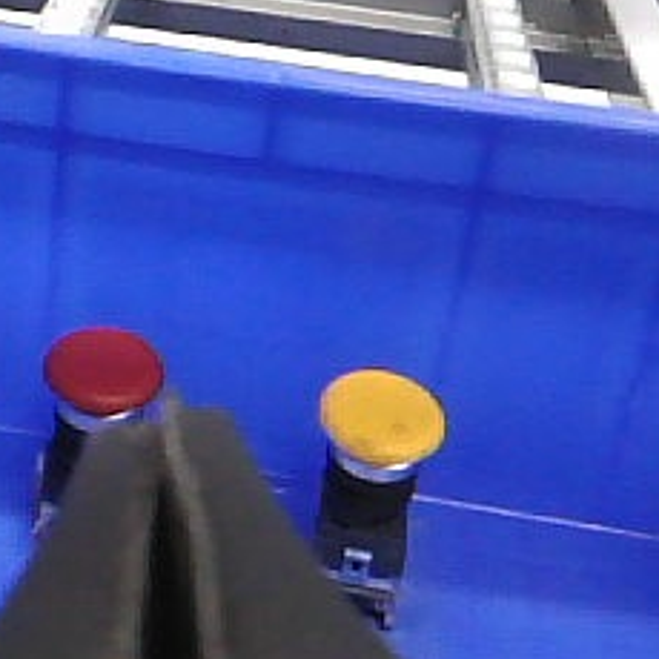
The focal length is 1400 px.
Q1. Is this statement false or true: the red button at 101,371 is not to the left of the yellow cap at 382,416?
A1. false

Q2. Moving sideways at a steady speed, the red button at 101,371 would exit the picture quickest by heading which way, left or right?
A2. left

